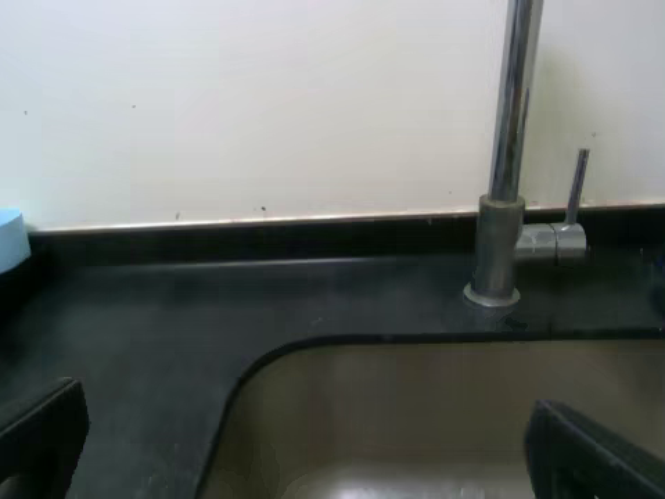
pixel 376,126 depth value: 47 cm
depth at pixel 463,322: 40 cm
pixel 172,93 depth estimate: 46 cm
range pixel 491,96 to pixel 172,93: 32 cm
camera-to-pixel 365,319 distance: 41 cm
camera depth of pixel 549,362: 38 cm
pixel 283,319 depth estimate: 42 cm
